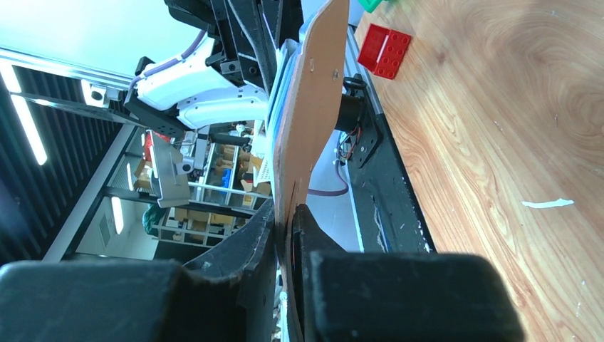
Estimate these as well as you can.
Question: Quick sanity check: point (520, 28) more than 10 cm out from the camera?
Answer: Yes.

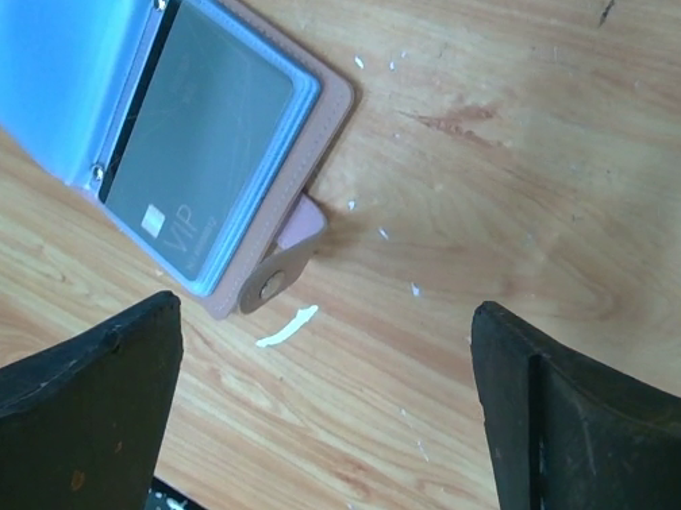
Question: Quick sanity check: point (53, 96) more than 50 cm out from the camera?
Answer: No.

